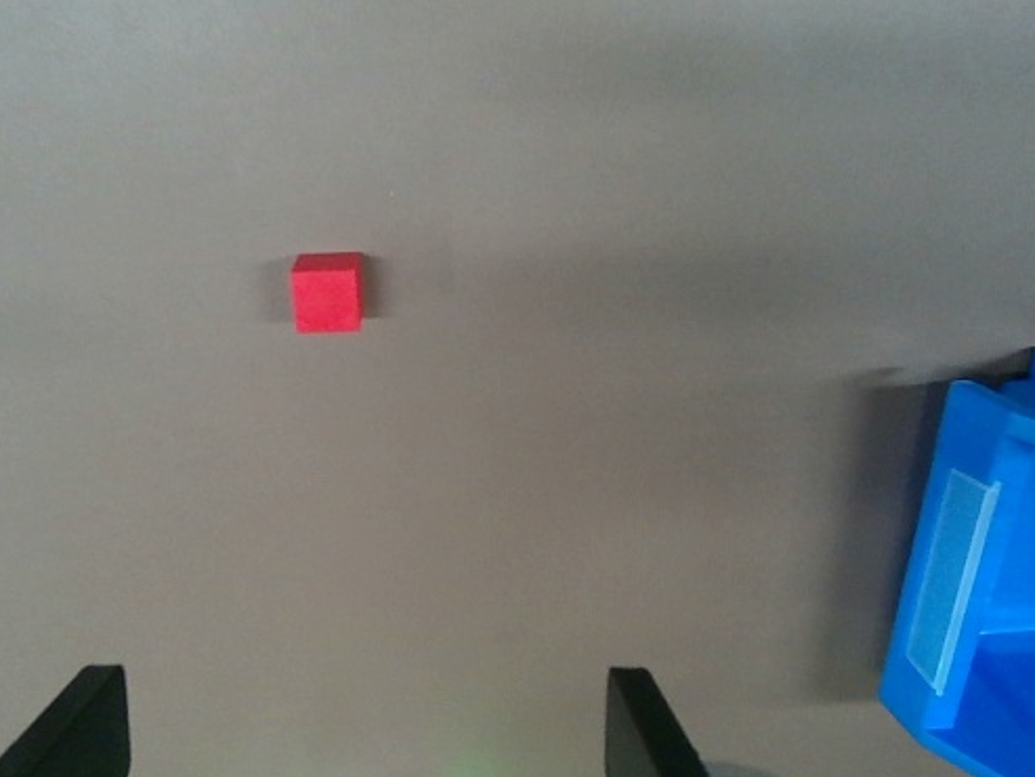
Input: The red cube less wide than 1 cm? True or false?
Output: False
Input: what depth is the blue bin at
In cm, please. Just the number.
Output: 53.7
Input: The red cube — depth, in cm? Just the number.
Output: 43.0
